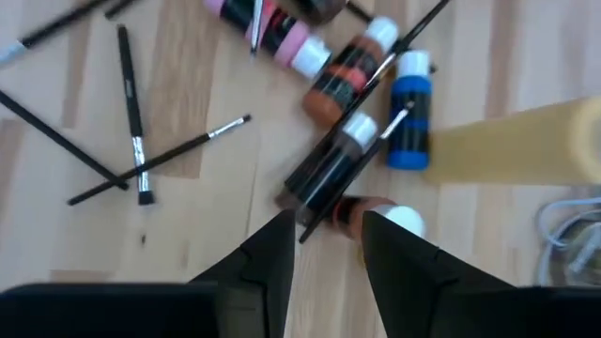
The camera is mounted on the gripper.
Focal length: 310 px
**For a straight-on approach to the brush near column 134, row 116, what lateral and vertical repositioning does the gripper need first in centimetres? Round it.**
left: 13 cm; up: 1 cm

**Which way should the end effector shift to line up with the thin paintbrush near column 205, row 137, left or right?**
left

**How much does the wrist need to advance for the fingertips to be even with the thin paintbrush near column 205, row 137 in centimetres? Round it.**
13 cm

**how far forward must the claw go to be level with the brush near column 134, row 116
I need it in centimetres. Round it.**
13 cm

